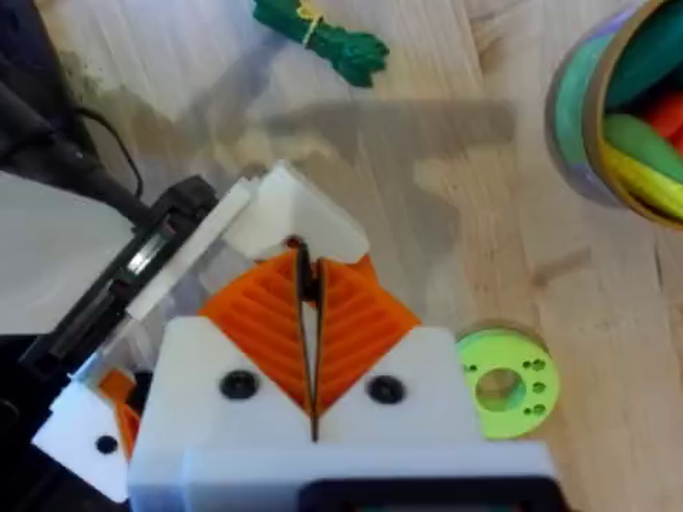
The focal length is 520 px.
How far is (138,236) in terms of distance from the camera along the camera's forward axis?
0.198 m

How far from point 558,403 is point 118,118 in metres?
0.412

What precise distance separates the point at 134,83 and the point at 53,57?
2.40 inches

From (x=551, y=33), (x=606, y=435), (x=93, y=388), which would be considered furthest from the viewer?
(x=606, y=435)

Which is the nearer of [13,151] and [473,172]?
[13,151]

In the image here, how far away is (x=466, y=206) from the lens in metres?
0.394

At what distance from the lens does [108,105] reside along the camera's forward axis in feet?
1.233

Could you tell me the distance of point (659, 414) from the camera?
1.436 feet

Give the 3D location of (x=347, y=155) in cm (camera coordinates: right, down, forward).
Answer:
(0.4, -7.4, 38.5)

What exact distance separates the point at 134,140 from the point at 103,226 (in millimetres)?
222

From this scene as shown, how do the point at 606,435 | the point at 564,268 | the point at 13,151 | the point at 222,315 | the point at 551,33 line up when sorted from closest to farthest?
1. the point at 222,315
2. the point at 13,151
3. the point at 551,33
4. the point at 564,268
5. the point at 606,435

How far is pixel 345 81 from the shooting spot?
0.371 m

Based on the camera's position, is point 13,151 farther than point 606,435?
No

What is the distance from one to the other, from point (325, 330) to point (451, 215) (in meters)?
0.252

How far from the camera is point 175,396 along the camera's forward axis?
13.2 cm

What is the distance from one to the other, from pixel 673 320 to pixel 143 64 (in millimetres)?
442

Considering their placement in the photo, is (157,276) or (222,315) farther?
(157,276)

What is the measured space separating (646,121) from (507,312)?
163 mm

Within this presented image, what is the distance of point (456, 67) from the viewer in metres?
0.368

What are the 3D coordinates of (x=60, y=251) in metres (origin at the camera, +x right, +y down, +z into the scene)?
(-0.097, -0.002, 0.174)

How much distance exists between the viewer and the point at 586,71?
30.6 cm

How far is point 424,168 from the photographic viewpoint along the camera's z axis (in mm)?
387

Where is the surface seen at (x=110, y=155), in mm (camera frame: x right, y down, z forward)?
(-177, -77, 385)
